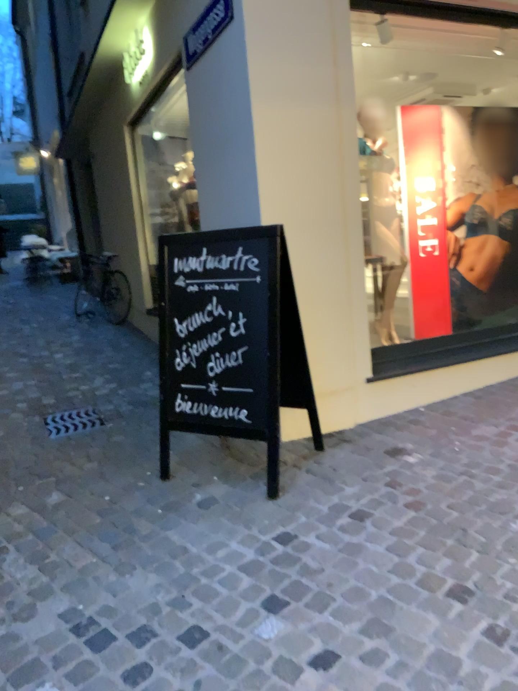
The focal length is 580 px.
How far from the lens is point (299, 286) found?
127 inches

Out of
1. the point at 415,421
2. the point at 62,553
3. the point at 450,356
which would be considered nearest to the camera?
the point at 62,553

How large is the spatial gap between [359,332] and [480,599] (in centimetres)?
184

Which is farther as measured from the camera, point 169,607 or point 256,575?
point 256,575

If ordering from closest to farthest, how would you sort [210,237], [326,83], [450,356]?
[210,237] < [326,83] < [450,356]

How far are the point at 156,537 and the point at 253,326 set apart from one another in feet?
3.25

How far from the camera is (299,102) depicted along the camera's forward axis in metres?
3.13

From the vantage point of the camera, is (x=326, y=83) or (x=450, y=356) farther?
(x=450, y=356)

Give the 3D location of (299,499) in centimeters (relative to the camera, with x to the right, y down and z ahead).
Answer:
(19, 72, 259)

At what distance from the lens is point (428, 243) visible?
4.56m

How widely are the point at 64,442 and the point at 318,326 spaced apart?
170 cm

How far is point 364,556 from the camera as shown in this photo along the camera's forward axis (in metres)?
2.11

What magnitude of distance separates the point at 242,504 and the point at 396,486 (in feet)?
2.32

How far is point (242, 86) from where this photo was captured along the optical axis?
10.1ft

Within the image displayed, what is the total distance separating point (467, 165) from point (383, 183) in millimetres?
905

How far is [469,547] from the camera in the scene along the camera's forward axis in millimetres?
2104

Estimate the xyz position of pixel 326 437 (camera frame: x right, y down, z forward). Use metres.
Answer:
(0.39, 0.57, 3.33)

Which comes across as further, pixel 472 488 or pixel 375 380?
pixel 375 380

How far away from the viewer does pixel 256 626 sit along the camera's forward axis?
71.0 inches

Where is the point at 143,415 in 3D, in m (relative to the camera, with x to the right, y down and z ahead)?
(-0.78, 0.53, 3.94)

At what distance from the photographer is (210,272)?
2.77m

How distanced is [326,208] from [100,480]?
1914 mm

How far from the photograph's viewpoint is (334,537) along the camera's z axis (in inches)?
89.0
